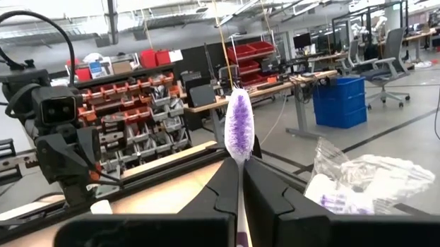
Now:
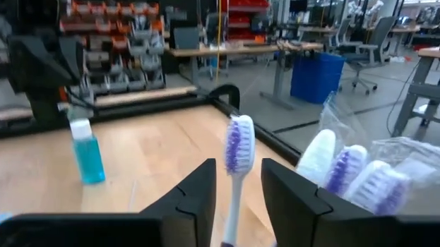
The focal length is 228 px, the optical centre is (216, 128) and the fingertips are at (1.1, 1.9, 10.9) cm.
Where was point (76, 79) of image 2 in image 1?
[92, 165]
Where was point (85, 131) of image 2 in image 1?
[103, 210]
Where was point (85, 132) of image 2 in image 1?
[103, 210]
